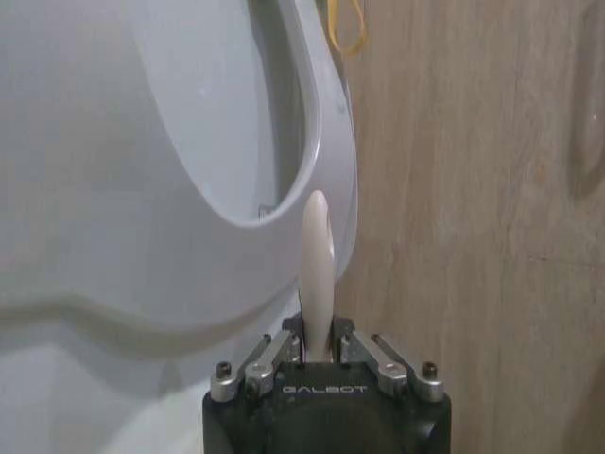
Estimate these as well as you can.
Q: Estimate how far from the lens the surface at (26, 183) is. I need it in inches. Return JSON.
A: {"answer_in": 5.3}
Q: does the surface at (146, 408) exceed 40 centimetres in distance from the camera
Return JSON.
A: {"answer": false}
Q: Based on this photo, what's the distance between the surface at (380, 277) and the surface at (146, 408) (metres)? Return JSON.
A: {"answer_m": 0.518}
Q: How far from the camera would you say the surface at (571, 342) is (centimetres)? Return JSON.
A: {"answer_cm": 48.6}
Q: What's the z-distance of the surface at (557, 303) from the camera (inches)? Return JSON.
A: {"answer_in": 19.6}
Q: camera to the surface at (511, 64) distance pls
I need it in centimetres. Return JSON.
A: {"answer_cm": 55.2}
